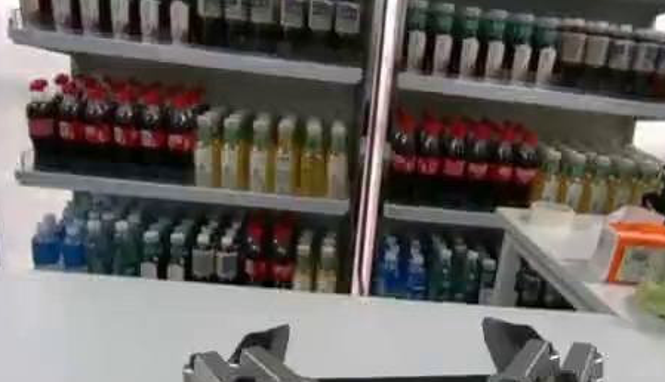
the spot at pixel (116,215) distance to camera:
4.9 ft
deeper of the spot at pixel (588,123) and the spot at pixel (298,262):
the spot at pixel (588,123)
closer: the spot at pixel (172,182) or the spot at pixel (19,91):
the spot at pixel (172,182)
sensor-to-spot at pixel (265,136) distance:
4.5 ft
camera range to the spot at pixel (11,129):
6.5 ft
